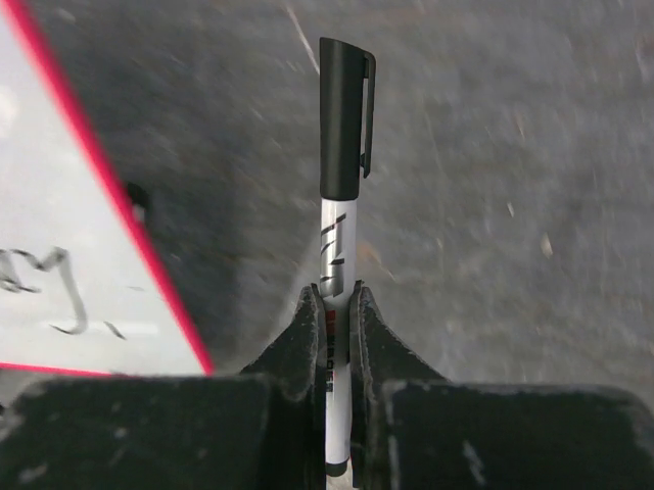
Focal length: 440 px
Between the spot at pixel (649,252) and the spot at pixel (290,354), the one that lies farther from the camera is the spot at pixel (649,252).
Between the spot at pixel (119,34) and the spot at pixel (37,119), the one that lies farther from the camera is the spot at pixel (119,34).
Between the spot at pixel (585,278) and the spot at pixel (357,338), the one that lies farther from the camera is the spot at pixel (585,278).
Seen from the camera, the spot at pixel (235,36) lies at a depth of 34.9 cm.
